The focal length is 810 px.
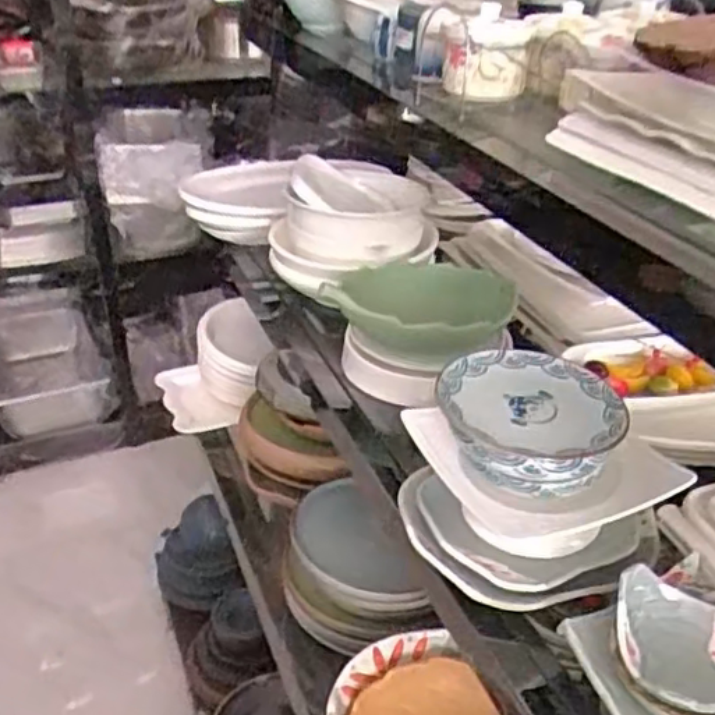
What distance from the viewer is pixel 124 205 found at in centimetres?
234.4

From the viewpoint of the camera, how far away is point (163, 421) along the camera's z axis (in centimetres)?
254.7

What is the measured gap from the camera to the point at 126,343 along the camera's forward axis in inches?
98.52

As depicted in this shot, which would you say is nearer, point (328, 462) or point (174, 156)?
point (328, 462)

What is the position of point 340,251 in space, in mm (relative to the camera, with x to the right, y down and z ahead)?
(-23, -151, 1167)

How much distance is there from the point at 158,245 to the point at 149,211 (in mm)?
98

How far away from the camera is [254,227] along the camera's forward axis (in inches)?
53.94

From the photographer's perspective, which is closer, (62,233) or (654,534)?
(654,534)

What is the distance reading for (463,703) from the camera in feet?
3.04

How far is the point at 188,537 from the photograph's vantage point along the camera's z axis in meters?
1.82

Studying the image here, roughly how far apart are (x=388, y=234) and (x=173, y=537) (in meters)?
1.01

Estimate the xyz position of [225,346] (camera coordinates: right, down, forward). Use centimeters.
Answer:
(-25.7, -2.0, 158.6)

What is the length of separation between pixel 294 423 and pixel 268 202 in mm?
366

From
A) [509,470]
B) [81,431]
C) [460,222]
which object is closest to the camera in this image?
[509,470]

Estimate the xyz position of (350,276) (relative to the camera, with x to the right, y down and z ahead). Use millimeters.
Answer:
(-9, -112, 1131)

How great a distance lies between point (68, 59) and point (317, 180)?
1.56 meters

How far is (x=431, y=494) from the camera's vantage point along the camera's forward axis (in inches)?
31.64

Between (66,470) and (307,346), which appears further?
(66,470)

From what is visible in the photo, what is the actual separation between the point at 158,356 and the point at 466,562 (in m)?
1.98

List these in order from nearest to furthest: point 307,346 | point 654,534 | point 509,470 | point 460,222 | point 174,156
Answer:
point 509,470, point 654,534, point 307,346, point 460,222, point 174,156

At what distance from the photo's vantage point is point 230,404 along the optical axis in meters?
1.55

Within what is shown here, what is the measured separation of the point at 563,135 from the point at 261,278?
78.4 cm

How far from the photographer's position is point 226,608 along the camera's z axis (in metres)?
1.60
